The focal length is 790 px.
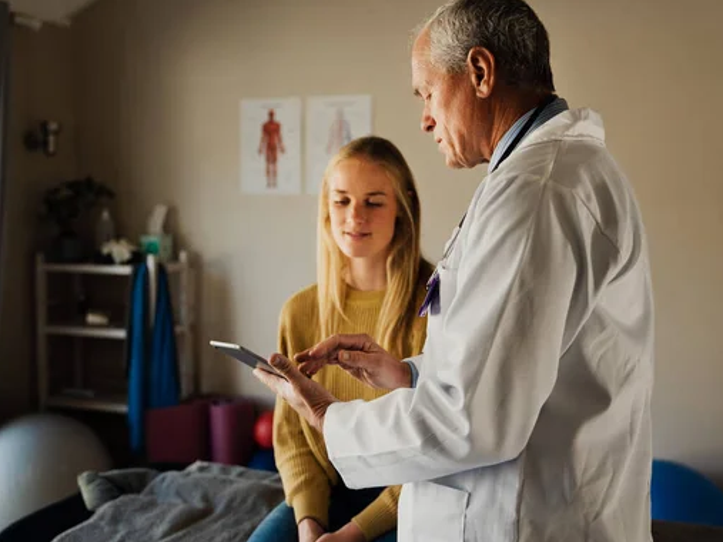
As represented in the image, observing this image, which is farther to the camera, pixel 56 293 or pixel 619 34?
pixel 56 293

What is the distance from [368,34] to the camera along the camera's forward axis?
10.2ft

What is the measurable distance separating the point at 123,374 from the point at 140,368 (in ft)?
1.41

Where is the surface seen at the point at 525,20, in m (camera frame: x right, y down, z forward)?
(0.20, -0.31, 0.98)

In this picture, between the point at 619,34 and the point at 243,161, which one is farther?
the point at 243,161

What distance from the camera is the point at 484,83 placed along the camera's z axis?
99cm

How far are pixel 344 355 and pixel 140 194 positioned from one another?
247 centimetres

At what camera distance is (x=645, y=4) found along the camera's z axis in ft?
8.99

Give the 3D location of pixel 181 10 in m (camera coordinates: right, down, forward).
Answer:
(-0.77, -1.11, 3.39)

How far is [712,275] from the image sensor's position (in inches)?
108

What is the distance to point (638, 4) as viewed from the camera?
9.02ft

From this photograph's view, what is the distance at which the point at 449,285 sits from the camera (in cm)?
101

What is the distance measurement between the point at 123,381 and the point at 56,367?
300 millimetres

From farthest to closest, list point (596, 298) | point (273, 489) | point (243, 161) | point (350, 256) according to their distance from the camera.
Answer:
point (243, 161) > point (273, 489) > point (350, 256) > point (596, 298)

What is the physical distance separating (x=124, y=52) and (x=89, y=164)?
0.53m

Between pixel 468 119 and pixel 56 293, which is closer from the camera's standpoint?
pixel 468 119

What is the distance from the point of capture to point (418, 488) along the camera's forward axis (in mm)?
1032

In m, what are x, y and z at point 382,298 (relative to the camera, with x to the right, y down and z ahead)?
(0.05, 0.06, 1.74)

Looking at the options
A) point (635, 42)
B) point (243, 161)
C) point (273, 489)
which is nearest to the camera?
point (273, 489)

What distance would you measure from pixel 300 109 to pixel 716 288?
172cm

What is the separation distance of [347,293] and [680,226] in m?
1.52

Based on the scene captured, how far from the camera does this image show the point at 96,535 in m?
2.02

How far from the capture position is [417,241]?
176cm
